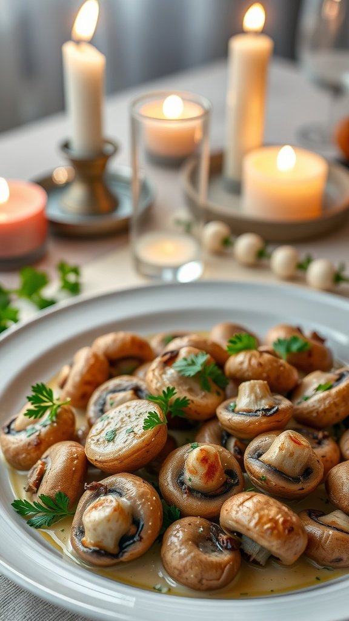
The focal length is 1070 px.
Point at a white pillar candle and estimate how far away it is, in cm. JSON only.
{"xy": [283, 184], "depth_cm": 68.6}
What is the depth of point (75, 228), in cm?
68.7
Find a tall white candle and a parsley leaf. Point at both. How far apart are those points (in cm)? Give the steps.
Tall white candle: at (246, 92), depth ≈ 73.3 cm
Parsley leaf: at (43, 510), depth ≈ 46.0 cm
Offset across the image ≈ 25.7 cm
Depth offset = 73.3 - 46.0 = 27.3 cm
Distance = sqrt(offset across the image^2 + depth offset^2) = sqrt(25.7^2 + 27.3^2) = 37.5 cm
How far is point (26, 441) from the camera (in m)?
0.48
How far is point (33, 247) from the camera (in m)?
0.66
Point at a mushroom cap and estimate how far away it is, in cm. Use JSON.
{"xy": [140, 513], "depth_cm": 44.3}
